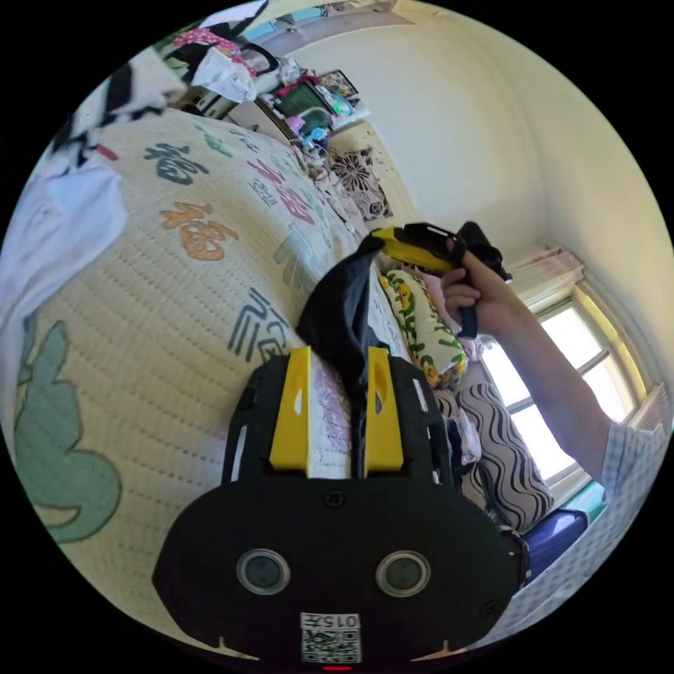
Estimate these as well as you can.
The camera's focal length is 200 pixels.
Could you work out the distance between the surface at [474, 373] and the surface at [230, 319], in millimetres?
1618 mm or so.

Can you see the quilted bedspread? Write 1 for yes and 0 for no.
1

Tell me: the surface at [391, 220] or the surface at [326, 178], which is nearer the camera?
Looks like the surface at [326, 178].

